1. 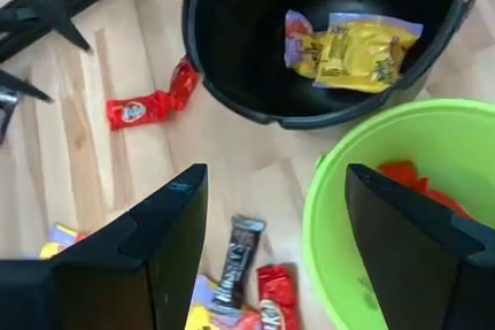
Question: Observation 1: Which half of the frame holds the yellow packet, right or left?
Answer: Right.

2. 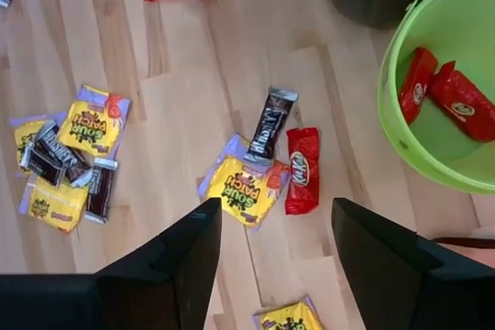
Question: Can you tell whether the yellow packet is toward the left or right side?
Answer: Left.

